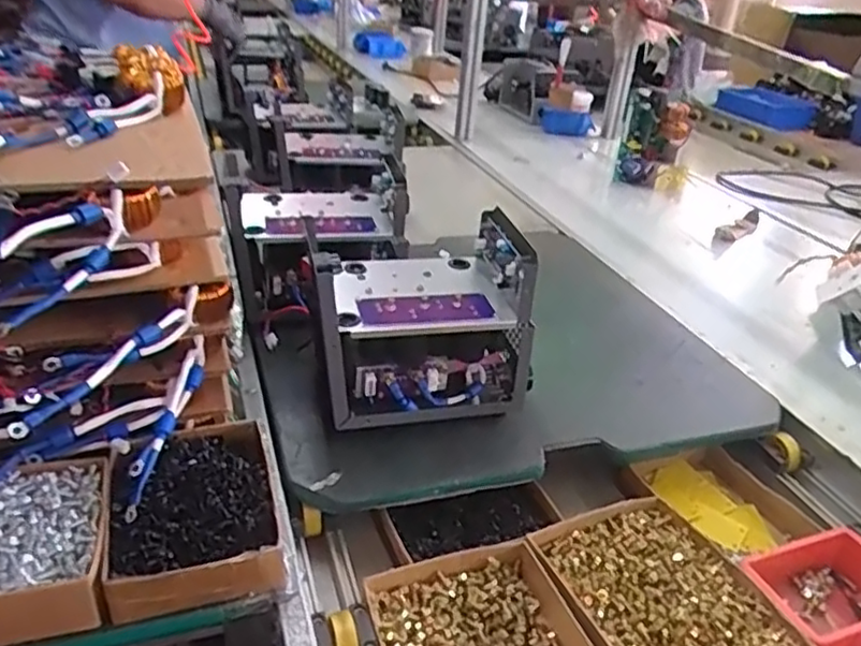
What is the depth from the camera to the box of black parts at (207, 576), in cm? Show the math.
Edge pixels: (197, 427), (196, 608)
True size across the line of sight ≈ 15.7 cm
Size in the image = √((197 - 196)² + (608 - 427)²) = 181 px
Focal length ≈ 690 px
Distance from the camera = focal length × true size / size in the image = 690 × 15.7 / 181 = 59.9 cm
